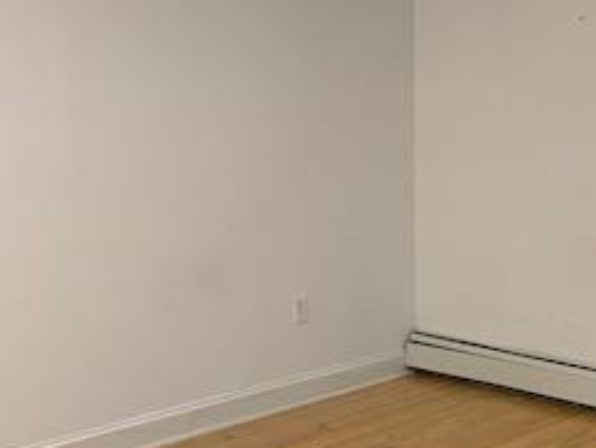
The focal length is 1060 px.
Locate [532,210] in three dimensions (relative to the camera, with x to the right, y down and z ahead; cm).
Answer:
(107, -6, 482)

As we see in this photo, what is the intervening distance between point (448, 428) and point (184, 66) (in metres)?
1.87

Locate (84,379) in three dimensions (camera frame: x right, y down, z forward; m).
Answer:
(-0.82, 0.60, 4.16)

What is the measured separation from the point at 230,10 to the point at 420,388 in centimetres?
200

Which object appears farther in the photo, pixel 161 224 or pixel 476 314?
pixel 476 314

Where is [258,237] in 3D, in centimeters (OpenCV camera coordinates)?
(-17, 6, 467)

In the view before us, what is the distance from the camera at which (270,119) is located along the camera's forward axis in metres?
4.66

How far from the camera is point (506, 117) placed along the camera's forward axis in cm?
487

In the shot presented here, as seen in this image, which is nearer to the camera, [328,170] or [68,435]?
[68,435]

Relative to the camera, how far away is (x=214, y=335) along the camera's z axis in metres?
4.54

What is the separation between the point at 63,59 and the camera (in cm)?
399

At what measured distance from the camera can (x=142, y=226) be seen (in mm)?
4276

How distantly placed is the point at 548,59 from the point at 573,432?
5.30 ft

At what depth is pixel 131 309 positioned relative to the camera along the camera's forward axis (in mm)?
4268

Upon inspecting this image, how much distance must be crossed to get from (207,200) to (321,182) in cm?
65

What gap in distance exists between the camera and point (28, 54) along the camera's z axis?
12.8 ft

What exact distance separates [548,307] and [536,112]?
2.90 feet

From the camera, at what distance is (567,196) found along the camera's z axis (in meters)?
4.67

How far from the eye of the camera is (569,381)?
4692mm

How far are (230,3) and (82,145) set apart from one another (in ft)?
3.01
